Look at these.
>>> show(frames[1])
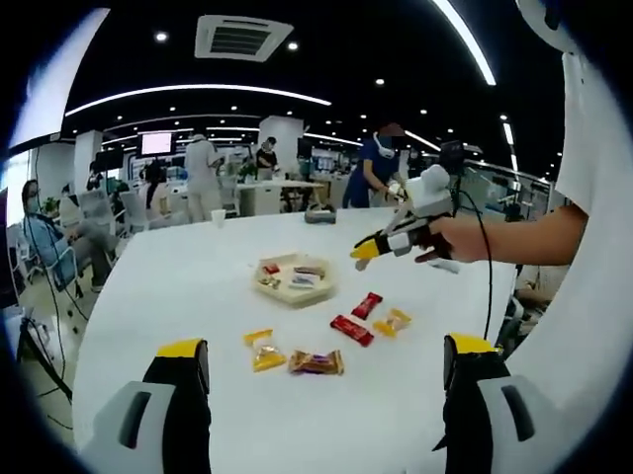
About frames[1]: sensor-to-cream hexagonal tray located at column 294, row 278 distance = 19.5 inches
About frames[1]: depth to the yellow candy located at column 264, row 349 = 11.8 inches
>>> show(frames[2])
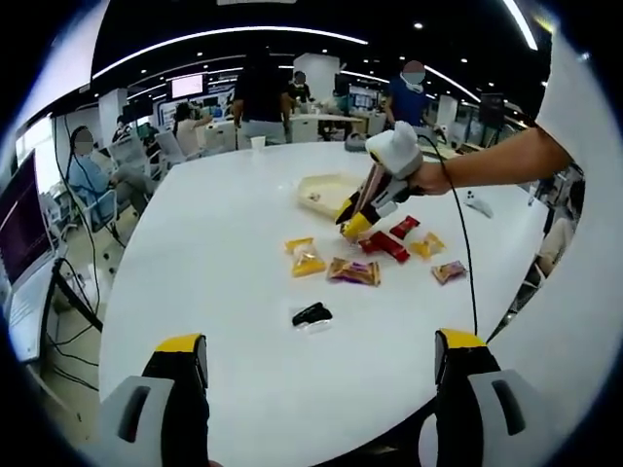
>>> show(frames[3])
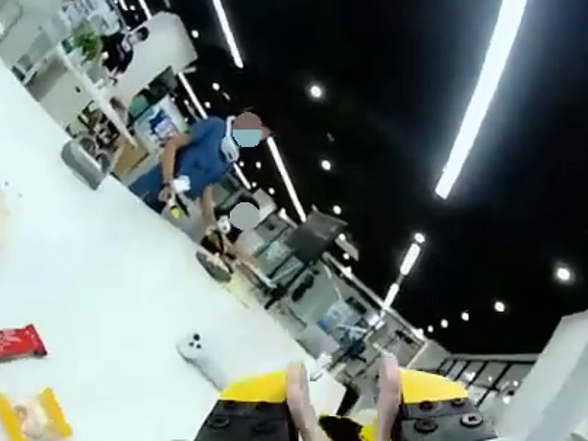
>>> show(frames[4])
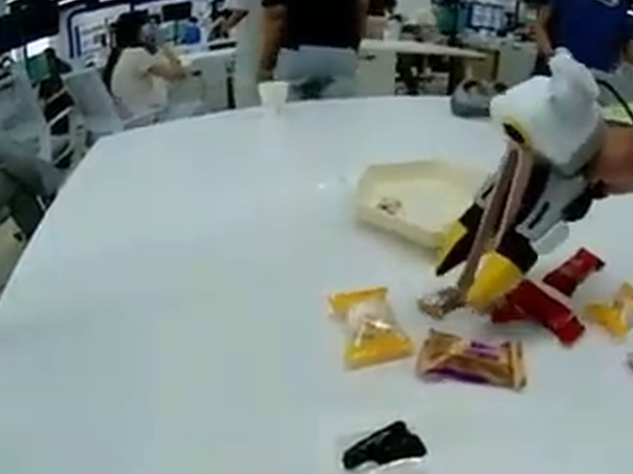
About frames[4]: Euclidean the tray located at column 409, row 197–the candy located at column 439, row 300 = 8.7 inches
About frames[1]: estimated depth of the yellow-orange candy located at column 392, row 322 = 15.1 inches
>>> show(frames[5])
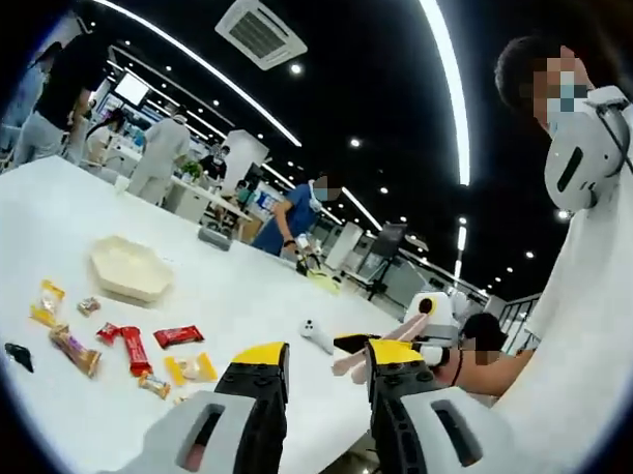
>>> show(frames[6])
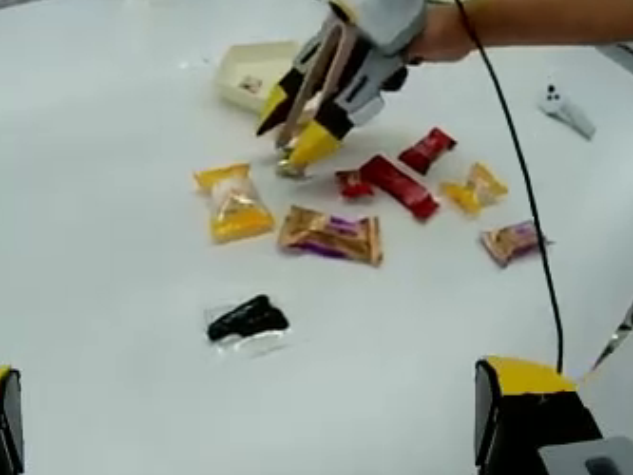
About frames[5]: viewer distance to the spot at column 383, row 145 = 128.6 inches
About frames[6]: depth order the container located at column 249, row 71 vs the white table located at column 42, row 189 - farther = the container
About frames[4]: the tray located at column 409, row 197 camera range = 21.6 inches
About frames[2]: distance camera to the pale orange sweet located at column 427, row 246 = 14.5 inches
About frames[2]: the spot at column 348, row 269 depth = 12.2 inches
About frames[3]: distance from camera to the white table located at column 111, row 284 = 19.6 inches
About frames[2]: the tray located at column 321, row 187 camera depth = 22.8 inches
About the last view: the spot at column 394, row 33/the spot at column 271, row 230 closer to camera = the spot at column 394, row 33
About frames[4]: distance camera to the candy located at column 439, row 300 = 14.0 inches
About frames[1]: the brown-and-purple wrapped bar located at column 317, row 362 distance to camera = 10.9 inches
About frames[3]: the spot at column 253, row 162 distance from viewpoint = 241.2 inches
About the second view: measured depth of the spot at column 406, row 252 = 14.4 inches
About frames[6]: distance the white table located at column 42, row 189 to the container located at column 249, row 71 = 12.6 inches
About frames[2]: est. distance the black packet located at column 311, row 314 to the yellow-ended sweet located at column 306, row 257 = 4.1 inches
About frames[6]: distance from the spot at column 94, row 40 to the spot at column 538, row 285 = 28.7 inches
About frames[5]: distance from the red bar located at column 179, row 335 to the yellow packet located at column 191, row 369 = 3.1 inches
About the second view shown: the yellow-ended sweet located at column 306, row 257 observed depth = 13.3 inches
